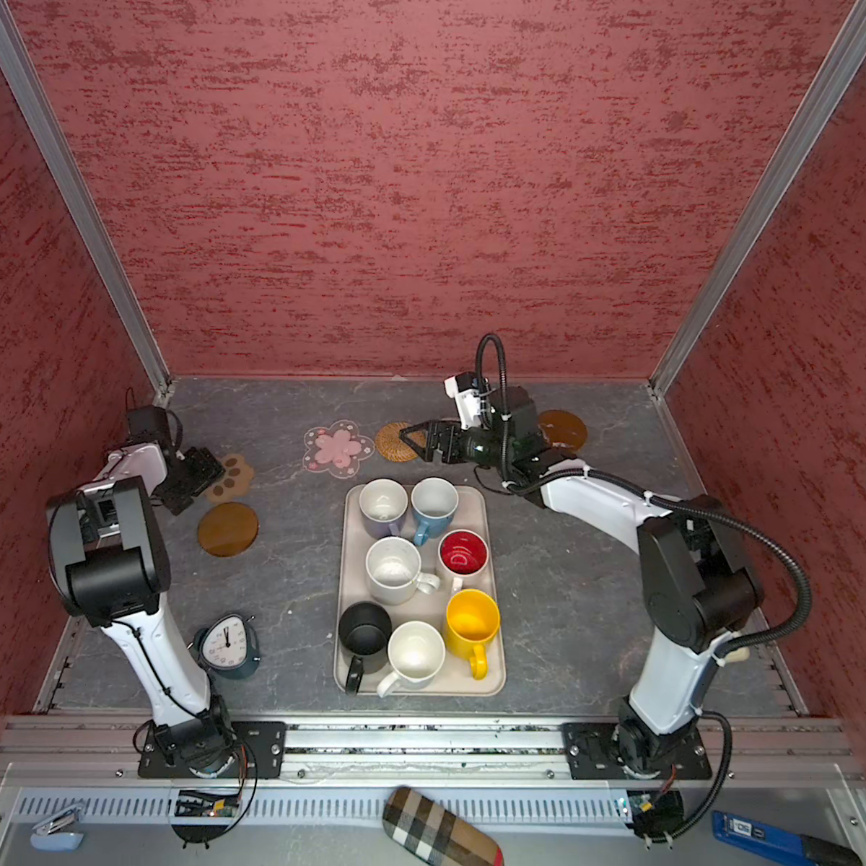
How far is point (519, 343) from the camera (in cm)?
118.2
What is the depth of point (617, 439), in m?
1.134
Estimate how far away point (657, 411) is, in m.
1.213
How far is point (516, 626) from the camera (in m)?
0.880
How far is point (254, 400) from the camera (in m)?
1.207
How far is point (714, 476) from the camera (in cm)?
107.8
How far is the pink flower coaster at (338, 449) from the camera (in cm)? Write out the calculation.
Edges: (303, 449), (374, 449)
Actual size ≈ 15.2 cm
Size in pixels = 374 - 303 = 71 px
Focal length ≈ 520 px
Depth = focal length * actual size / size in pixels = 520 * 15.2 / 71 = 111.3 cm
